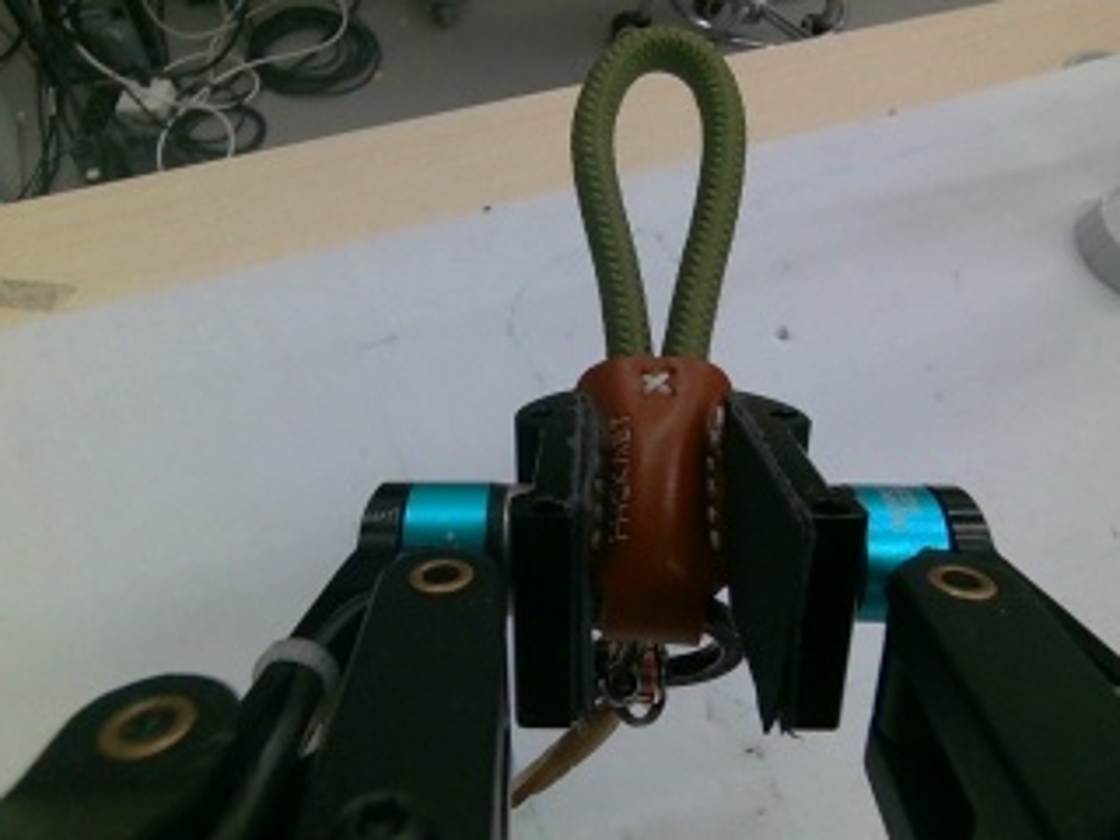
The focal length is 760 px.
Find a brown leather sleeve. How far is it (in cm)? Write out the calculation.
Pixel: (656, 393)
Edges: (654, 358), (654, 638)
Size in the image = 638 - 358 = 280 px
Actual size ~ 3.6 cm
Depth = focal length * actual size / size in the image = 760 * 3.6 / 280 = 9.8 cm
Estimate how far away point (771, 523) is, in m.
0.078
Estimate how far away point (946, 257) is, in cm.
30.6
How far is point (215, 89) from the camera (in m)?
1.224
